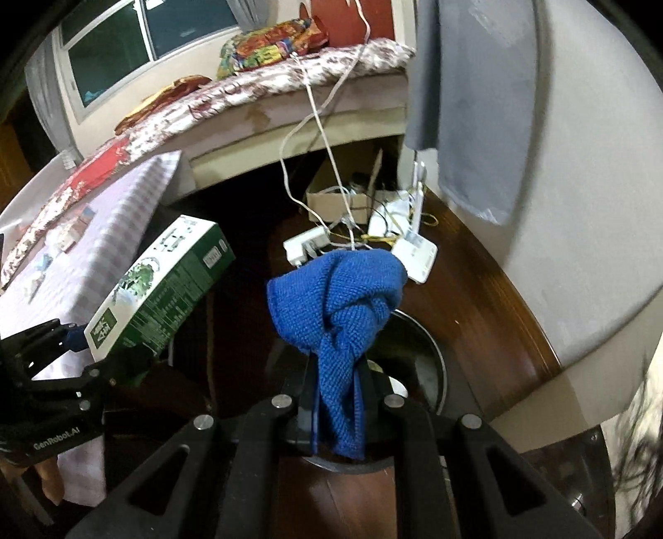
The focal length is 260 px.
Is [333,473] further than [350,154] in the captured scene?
No

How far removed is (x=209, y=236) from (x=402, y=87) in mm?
706

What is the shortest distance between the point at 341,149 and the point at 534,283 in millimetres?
761

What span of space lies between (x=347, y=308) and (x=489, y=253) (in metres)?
0.634

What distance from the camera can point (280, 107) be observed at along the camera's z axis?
0.510 metres

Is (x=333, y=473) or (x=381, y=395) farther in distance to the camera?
(x=333, y=473)

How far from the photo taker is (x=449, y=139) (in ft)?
1.085

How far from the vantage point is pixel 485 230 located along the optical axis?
58.0 cm

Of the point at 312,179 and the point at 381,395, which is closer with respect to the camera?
the point at 381,395

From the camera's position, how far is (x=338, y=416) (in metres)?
0.083

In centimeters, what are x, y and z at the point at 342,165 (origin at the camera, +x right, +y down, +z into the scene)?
(3.0, -44.4, 87.9)

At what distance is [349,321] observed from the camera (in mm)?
114

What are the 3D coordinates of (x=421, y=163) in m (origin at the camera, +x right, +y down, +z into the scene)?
(0.281, -0.392, 0.728)

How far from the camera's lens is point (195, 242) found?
0.148m

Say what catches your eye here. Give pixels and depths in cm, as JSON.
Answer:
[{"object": "bed", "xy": [290, 83], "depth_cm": 45.7}, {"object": "cardboard box", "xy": [332, 199], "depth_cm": 75.7}, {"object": "dark wood floor", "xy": [477, 265], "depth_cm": 63.4}, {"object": "white power strip", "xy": [307, 247], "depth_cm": 72.6}]

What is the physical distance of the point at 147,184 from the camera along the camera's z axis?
38.1 centimetres

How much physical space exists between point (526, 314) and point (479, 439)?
0.614 meters

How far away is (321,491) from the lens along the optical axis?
1.293ft
